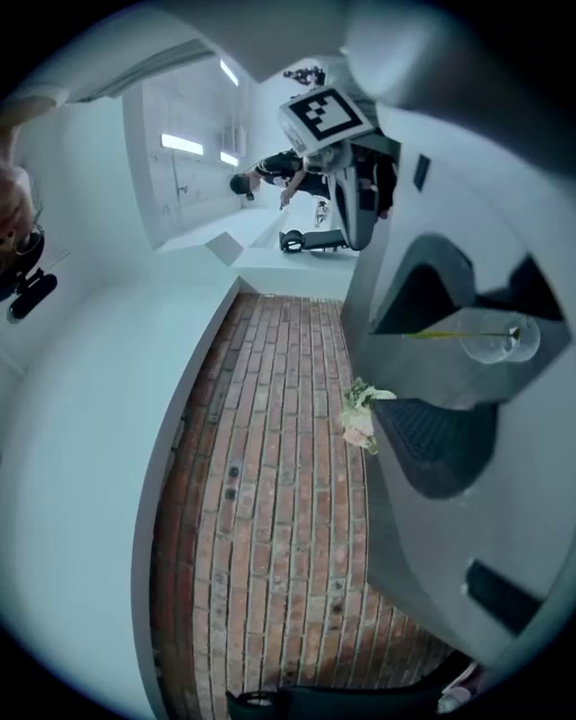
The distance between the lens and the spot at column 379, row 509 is 347 mm.
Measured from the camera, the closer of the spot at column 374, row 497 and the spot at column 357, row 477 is the spot at column 374, row 497.
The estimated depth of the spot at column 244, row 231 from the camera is 1863 mm.
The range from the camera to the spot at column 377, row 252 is 502 mm.
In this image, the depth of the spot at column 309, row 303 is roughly 1066 mm.
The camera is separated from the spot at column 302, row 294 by 1101 mm.
